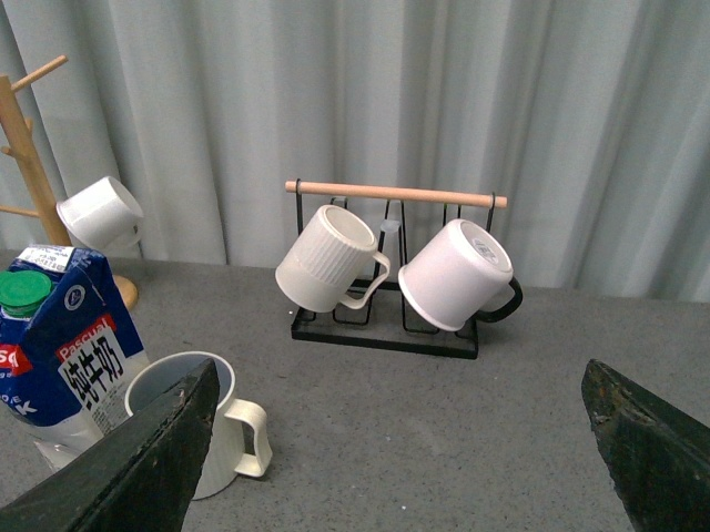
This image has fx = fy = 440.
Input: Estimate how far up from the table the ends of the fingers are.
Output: Approximately 28.1 centimeters.
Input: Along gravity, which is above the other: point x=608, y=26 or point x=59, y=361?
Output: Point x=608, y=26.
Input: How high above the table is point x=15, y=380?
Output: Approximately 15.9 centimeters.
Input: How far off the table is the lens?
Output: Approximately 35.1 centimeters.
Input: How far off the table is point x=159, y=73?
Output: Approximately 28.6 centimeters.
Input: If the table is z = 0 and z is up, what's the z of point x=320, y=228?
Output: Approximately 15.9 centimeters.
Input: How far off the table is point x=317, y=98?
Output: Approximately 25.7 centimeters.
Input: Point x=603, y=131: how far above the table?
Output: Approximately 23.4 centimeters.
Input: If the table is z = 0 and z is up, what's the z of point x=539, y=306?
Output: Approximately 0.0 centimeters.
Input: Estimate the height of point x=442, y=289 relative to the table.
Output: Approximately 11.2 centimeters.
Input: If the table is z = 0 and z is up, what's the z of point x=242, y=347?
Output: Approximately 0.0 centimeters.
